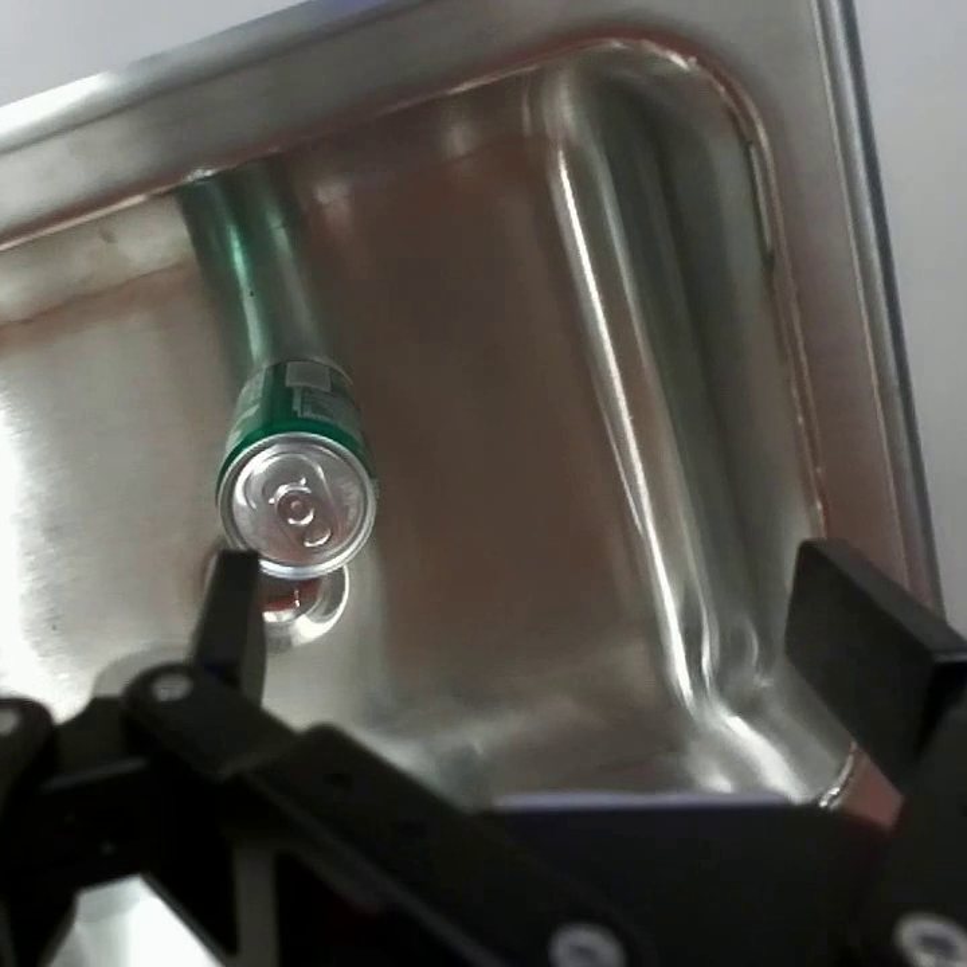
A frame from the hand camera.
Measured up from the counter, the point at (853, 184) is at zero centimetres.
